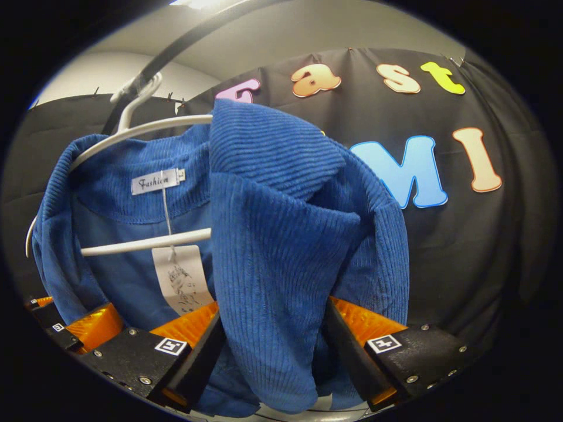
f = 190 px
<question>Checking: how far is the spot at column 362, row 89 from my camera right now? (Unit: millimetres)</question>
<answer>Depth: 594 millimetres.</answer>
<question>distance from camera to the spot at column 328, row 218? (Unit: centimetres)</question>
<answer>It's roughly 10.2 centimetres from the lens.</answer>
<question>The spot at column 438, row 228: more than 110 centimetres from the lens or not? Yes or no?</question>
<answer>no</answer>
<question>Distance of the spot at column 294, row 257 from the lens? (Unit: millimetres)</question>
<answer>Roughly 102 millimetres.</answer>
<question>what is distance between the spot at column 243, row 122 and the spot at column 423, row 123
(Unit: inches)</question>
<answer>That's roughly 31.5 inches.</answer>
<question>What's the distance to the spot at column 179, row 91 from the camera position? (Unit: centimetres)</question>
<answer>I'd estimate 164.3 centimetres.</answer>
